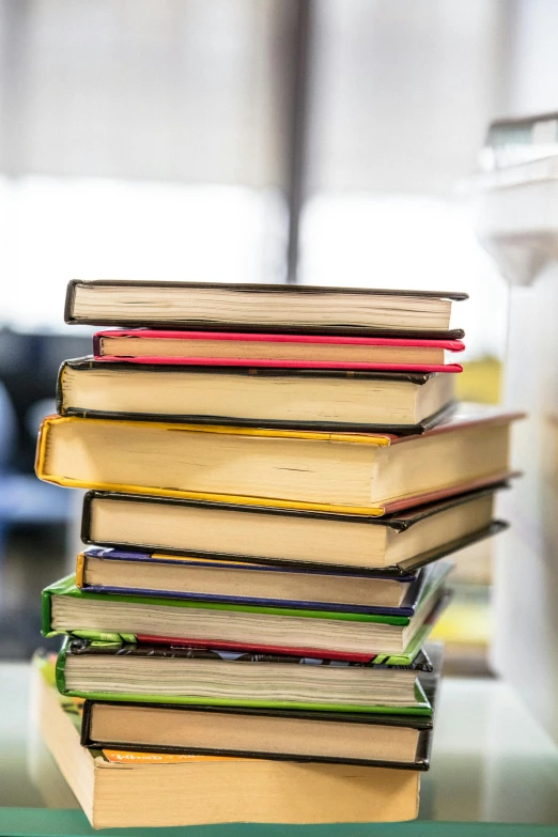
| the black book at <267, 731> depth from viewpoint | 59.0 cm |
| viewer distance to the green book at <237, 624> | 59.2 cm |
